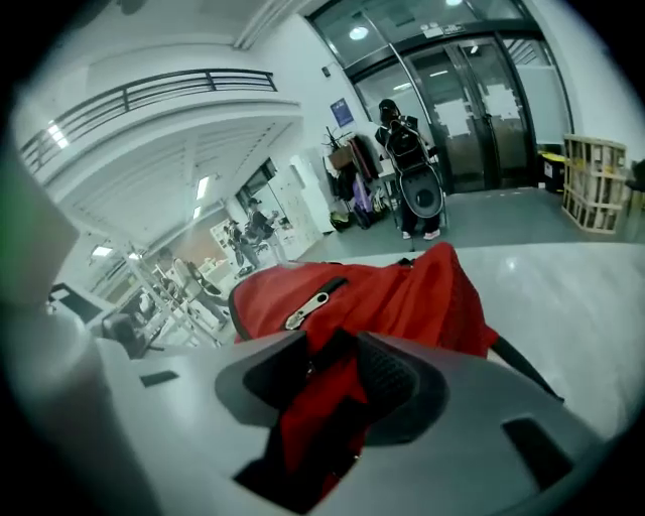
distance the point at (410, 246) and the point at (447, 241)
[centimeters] 40cm
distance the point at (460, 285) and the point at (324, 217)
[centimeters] 294cm
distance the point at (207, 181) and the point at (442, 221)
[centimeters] 440cm
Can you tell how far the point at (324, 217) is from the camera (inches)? 115in
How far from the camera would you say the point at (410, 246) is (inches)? 61in
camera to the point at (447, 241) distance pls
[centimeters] 133cm
